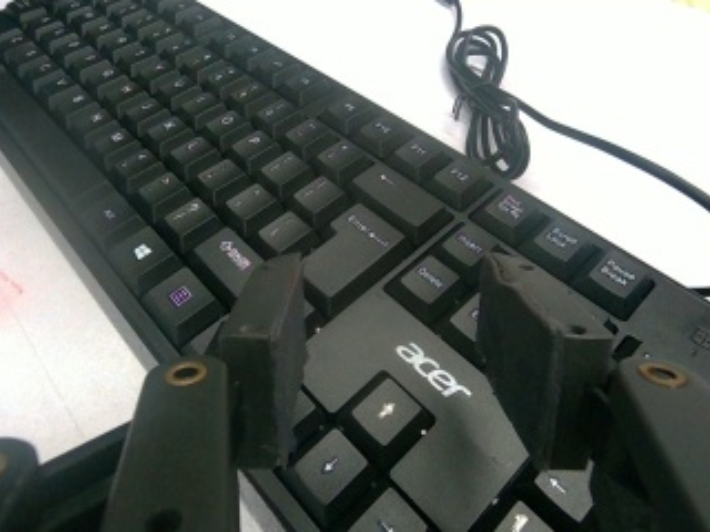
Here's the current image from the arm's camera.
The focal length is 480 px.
Q1. what's the gap in depth from the spot at pixel (542, 488) to the spot at pixel (364, 165)
Tell me briefly.
A1. Roughly 6.9 cm farther from the camera.

Q2. Which one is less deep in the scene, the spot at pixel (451, 287) or the white table near (657, 89)? Tell me briefly.
A2. The spot at pixel (451, 287) is nearer.

Q3. Quick one: the spot at pixel (409, 222) or the spot at pixel (229, 147), which is farther out from the camera? Tell me briefly.
A3. The spot at pixel (229, 147) is the farther one.

Q4. Guess how far the spot at pixel (83, 413) is from the lens. Tell me briefly.
A4. Around 14.2 cm.

Q5. what depth is the spot at pixel (32, 171) at
Tell me briefly.
A5. Maybe 18.6 cm.

Q6. How far is it from the white table near (657, 89) over to the spot at pixel (229, 147)? Tell me briefly.
A6. 21.6 cm

